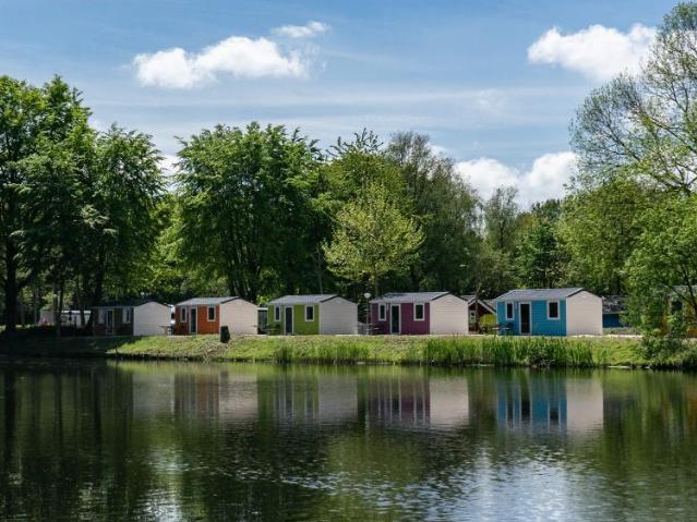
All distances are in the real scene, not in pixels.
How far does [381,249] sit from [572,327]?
676 inches

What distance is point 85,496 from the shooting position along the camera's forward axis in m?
18.9

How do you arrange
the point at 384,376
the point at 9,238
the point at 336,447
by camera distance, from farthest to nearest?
the point at 9,238 > the point at 384,376 > the point at 336,447

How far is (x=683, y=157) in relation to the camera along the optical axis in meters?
62.4

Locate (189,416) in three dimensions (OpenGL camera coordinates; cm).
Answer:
(-482, -472, -3310)

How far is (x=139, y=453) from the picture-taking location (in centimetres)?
2463

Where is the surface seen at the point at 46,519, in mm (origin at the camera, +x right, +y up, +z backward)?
(-4648, -3977, -16727)

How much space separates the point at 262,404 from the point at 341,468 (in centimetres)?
1476

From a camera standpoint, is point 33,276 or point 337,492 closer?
point 337,492

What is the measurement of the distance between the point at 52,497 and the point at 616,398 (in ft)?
80.8

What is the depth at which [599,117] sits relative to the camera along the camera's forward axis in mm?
65802

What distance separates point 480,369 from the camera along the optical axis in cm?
5590

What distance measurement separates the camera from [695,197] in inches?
2138

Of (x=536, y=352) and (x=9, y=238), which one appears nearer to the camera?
(x=536, y=352)

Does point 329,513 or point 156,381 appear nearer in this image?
point 329,513

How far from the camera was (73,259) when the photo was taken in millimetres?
76506

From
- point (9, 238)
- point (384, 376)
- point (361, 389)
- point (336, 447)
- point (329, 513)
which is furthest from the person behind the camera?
point (9, 238)

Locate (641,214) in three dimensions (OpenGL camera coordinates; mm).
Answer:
(15719, 2506, -59909)

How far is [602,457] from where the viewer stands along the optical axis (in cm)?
2403

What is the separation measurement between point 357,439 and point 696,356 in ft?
98.9

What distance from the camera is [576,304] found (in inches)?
2697

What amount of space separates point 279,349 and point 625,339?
67.4 feet

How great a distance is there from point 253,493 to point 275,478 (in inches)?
65.4
